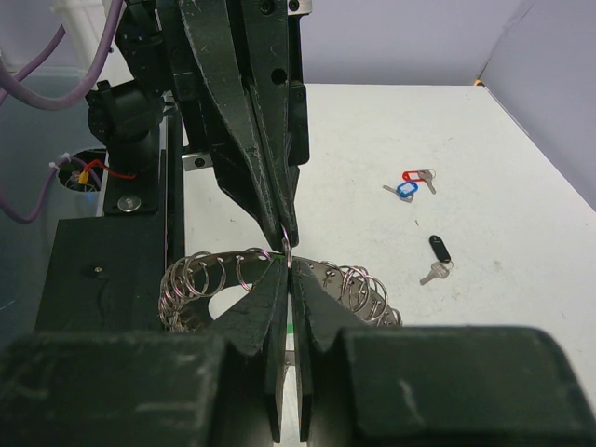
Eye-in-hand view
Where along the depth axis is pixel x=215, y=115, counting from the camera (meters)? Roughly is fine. Around 0.19 m
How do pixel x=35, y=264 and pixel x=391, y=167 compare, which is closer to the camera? Pixel x=35, y=264
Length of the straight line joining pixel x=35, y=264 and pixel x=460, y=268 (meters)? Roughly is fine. Around 0.55 m
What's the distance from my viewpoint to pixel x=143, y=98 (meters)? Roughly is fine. Around 0.45 m
